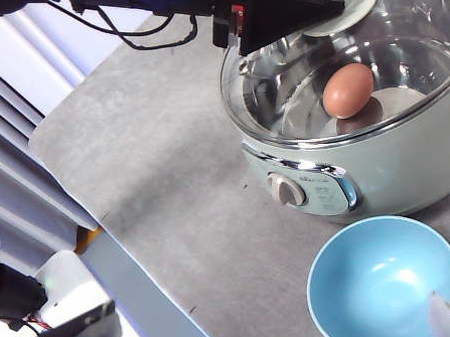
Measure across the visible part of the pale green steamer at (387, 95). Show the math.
Actual size ≈ 17.7 cm
Edges: (341, 15), (444, 195)
Size in pixels = √((444 - 341)² + (195 - 15)²) = 207 px
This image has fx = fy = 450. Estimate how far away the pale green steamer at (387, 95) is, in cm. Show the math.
Distance = focal length × actual size / size in pixels = 450 × 17.7 / 207 = 38.5 cm
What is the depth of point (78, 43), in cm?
131.5
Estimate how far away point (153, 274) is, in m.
0.53
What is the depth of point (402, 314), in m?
0.38
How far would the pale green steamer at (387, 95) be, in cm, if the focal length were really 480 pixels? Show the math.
Distance = focal length × actual size / size in pixels = 480 × 17.7 / 207 = 41.0 cm
